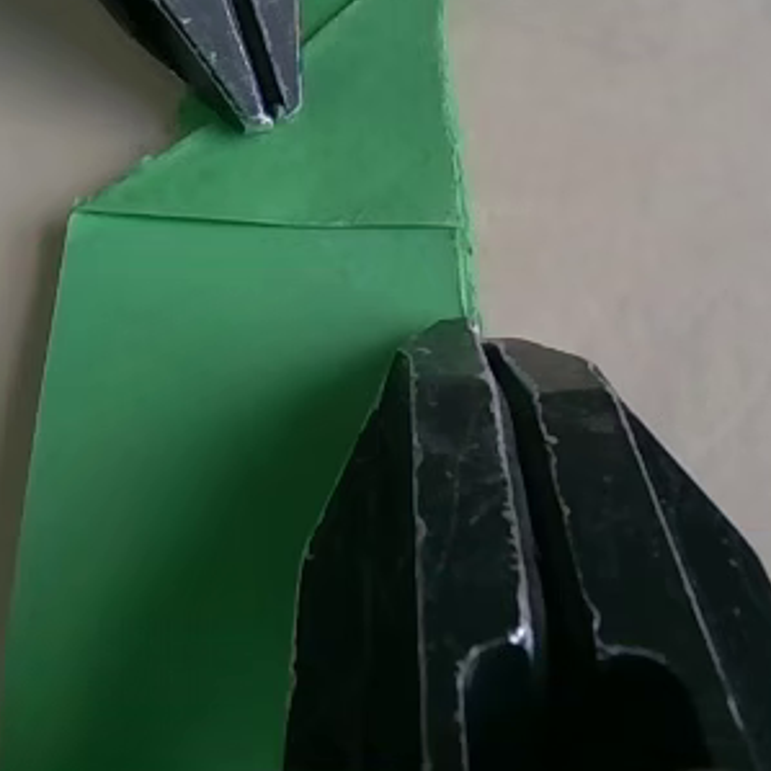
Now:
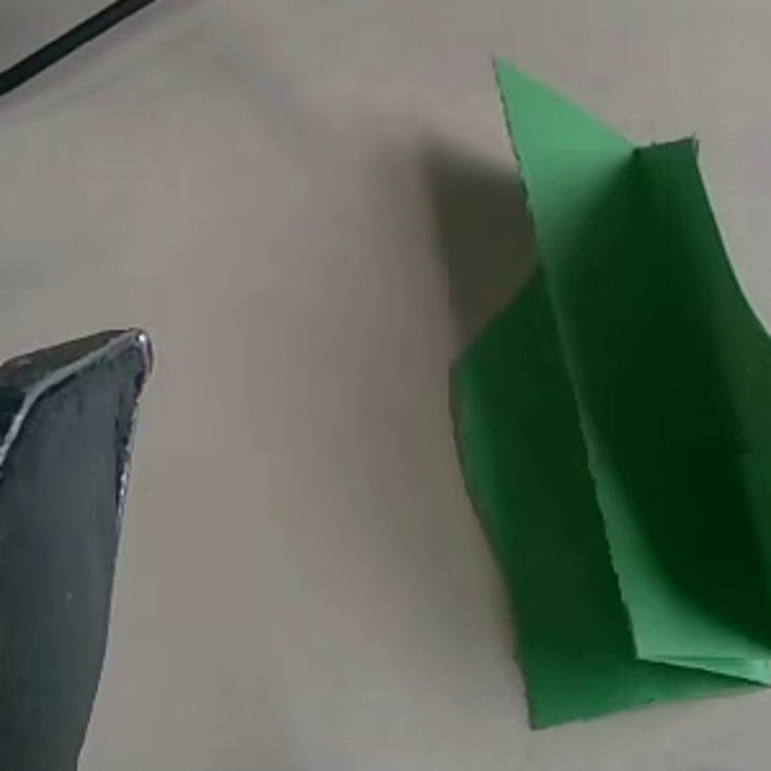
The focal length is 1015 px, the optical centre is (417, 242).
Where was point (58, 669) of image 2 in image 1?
on the gripper
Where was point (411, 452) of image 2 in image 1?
out of view
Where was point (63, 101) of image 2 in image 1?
out of view
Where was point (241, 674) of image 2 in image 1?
out of view
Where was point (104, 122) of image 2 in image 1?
out of view
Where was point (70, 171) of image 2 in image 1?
out of view
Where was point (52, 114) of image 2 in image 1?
out of view
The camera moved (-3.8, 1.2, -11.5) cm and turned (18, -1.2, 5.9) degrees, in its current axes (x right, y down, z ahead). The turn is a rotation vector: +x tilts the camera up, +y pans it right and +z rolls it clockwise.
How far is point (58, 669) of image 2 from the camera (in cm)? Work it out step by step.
Same point in image 1: it moves with the camera, so can't triangulate
Estimated depth ≈ 7.5 cm
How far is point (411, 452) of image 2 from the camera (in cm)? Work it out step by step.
Same point in image 1: out of view, so can't triangulate
Estimated depth ≈ 20.6 cm
